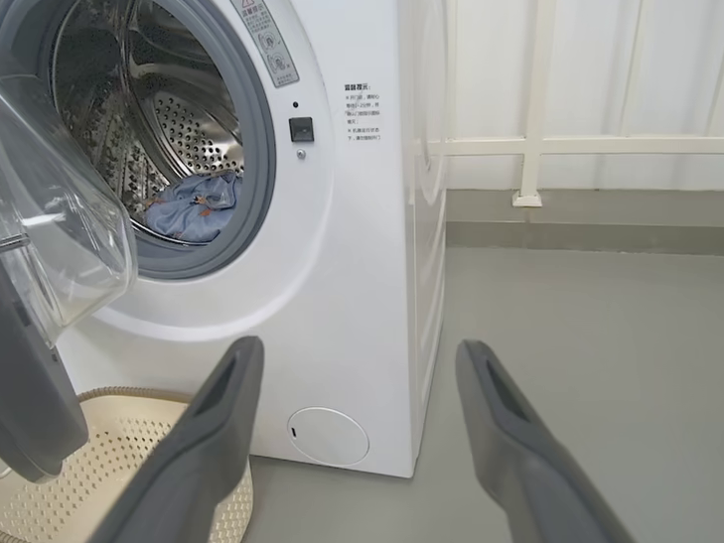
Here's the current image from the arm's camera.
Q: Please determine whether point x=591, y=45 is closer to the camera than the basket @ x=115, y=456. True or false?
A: false
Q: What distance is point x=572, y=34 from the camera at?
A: approx. 104 centimeters
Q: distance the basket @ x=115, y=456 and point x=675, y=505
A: approx. 71 centimeters
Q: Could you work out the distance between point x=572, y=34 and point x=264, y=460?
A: approx. 103 centimeters
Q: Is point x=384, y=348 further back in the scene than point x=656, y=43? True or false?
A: false
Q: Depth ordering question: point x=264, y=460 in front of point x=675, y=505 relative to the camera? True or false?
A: false
